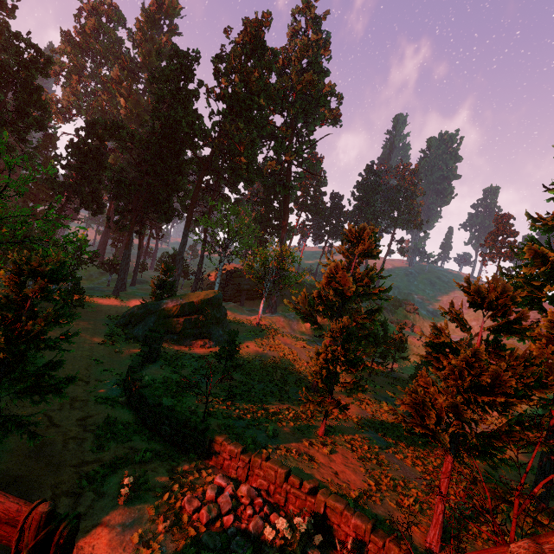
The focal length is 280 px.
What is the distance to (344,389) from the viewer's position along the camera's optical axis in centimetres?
1401

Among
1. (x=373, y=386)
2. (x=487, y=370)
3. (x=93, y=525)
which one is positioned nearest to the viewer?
(x=93, y=525)

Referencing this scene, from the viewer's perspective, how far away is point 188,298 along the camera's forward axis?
24625 millimetres

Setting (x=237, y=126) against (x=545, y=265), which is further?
(x=237, y=126)

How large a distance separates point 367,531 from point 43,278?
11006mm

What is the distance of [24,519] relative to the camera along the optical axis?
297 cm

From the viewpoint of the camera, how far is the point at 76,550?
6305mm

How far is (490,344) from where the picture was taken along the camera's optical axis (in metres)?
9.81

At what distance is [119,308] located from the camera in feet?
98.9

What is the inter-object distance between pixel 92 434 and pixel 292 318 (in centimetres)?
3537

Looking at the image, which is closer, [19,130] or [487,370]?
[487,370]

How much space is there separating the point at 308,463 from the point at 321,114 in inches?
1831

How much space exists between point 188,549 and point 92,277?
183 feet

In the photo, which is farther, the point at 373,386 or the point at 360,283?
the point at 373,386

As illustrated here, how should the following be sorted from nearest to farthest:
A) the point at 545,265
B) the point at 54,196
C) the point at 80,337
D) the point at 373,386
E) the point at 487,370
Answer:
1. the point at 487,370
2. the point at 545,265
3. the point at 80,337
4. the point at 373,386
5. the point at 54,196

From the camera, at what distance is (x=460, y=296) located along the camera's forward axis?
76.1 meters

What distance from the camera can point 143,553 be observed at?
6422mm

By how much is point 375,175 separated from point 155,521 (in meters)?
73.5

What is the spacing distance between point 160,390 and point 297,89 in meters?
41.7

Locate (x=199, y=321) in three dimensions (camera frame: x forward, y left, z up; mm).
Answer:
(25000, 6992, -4023)

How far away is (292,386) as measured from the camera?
21141mm

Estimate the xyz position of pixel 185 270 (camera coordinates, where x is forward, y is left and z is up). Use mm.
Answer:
(58719, 19359, 1376)

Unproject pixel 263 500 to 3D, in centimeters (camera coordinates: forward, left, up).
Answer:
(862, 42, -697)
